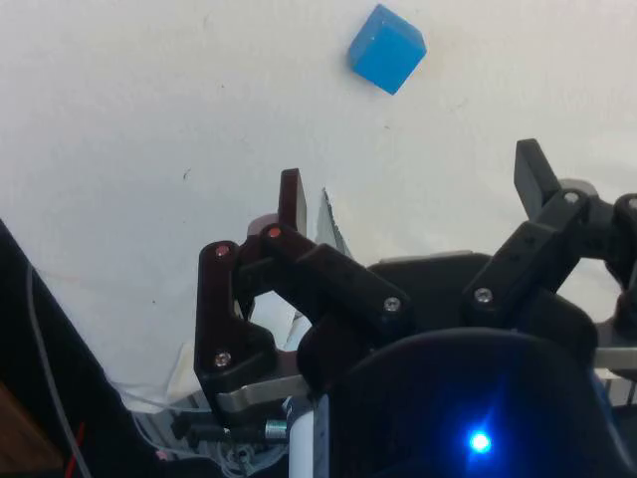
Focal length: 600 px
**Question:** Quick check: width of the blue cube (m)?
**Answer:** 0.061

